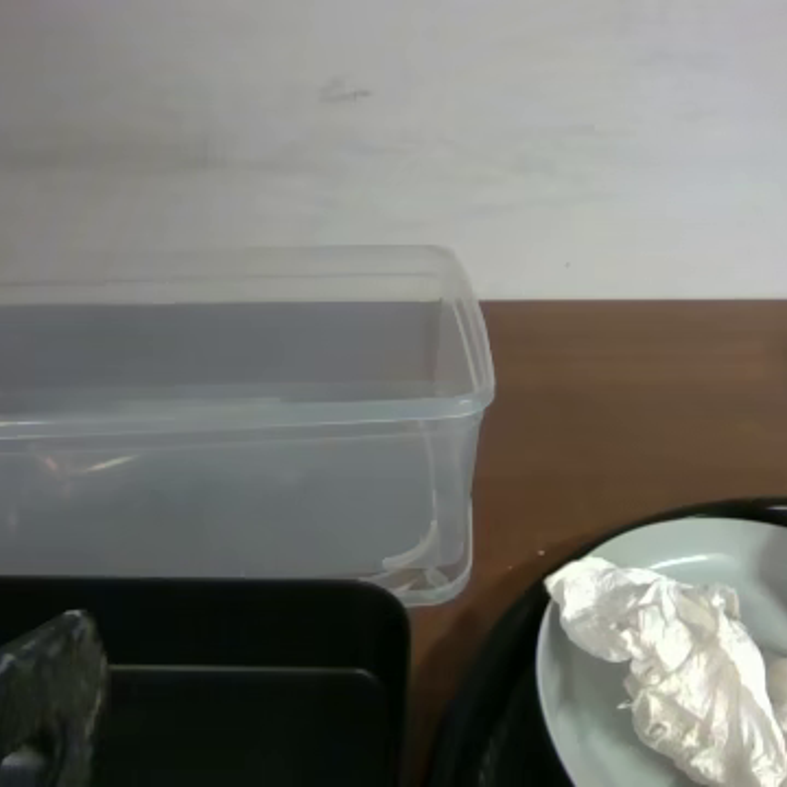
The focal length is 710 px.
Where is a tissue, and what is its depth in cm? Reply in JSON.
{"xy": [652, 621], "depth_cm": 27.9}
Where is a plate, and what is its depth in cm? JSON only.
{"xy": [739, 554], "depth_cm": 33.7}
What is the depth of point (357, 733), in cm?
26.6
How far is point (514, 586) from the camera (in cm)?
33.6
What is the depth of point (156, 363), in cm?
47.6
